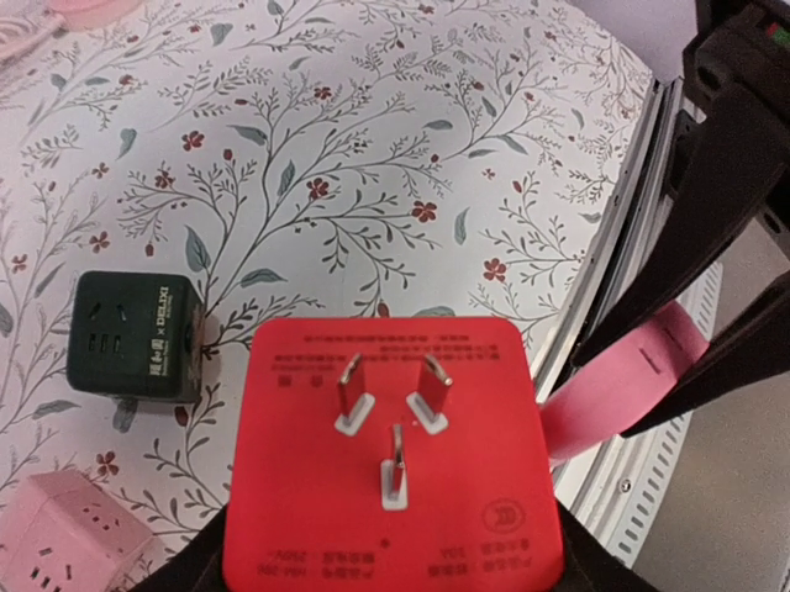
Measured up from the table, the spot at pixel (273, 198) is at 0 inches.
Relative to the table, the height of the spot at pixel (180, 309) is 2 inches.
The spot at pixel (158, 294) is 2 inches above the table.
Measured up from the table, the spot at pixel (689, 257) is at 7 inches.
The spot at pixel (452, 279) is 0 inches above the table.
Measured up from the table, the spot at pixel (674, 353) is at 7 inches.
